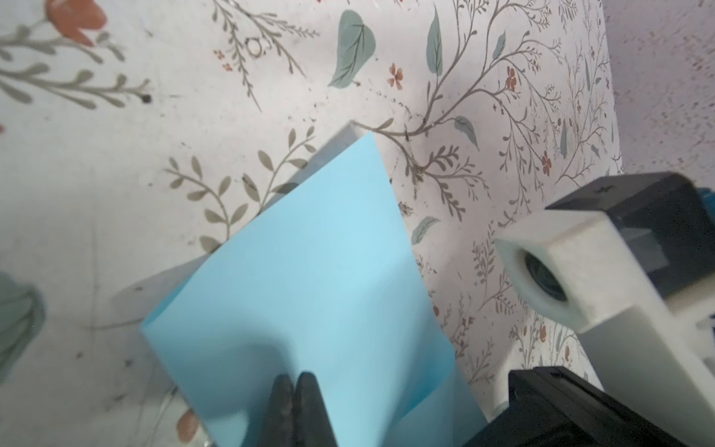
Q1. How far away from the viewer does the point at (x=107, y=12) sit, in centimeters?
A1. 6.3 cm

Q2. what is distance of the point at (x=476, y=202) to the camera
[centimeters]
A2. 19.2 cm

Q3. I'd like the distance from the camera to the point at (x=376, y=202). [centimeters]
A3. 12.9 cm

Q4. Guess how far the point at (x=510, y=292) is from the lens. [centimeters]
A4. 22.1 cm

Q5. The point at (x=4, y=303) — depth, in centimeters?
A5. 5.1 cm

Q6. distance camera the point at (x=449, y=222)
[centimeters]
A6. 17.1 cm

